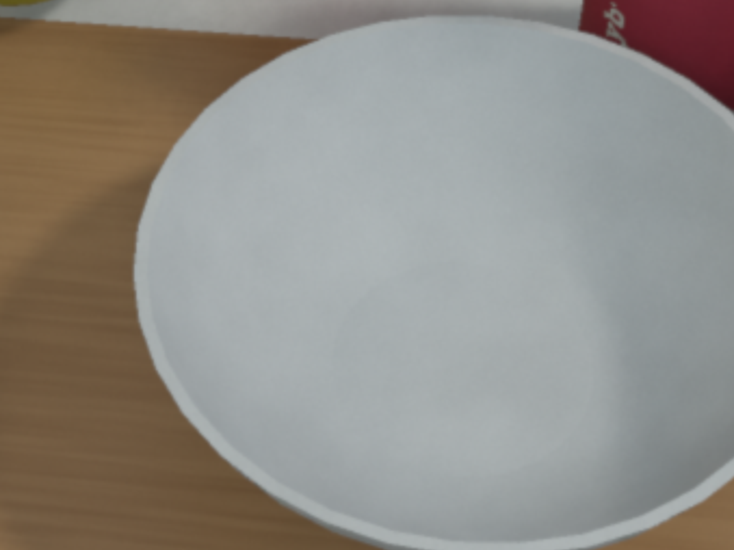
Q: distance between the spot at x=631, y=276 and the bowl at x=477, y=289? Answer: 3.9 centimeters
Q: distance between the spot at x=732, y=31 and the spot at x=297, y=306? Answer: 13.2 centimeters
Q: distance between the spot at x=373, y=538 and the spot at x=447, y=59? Answer: 14.8 centimeters
Q: distance between the spot at x=663, y=276 and the spot at x=444, y=221? Answer: 5.9 centimeters
